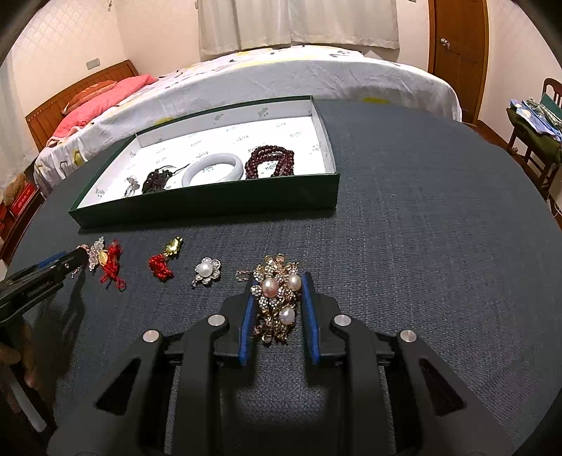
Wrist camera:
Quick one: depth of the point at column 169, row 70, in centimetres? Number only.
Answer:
146.4
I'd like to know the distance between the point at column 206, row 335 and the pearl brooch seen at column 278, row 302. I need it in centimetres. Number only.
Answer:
5.1
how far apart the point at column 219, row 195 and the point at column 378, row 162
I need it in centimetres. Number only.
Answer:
17.0
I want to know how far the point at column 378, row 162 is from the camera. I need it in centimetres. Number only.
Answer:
21.4
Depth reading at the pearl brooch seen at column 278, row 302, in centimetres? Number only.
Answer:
11.2
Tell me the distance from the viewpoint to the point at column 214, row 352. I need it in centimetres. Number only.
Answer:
6.3
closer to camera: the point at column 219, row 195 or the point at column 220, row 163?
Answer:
point at column 219, row 195
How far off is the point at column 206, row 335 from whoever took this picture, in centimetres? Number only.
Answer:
6.8
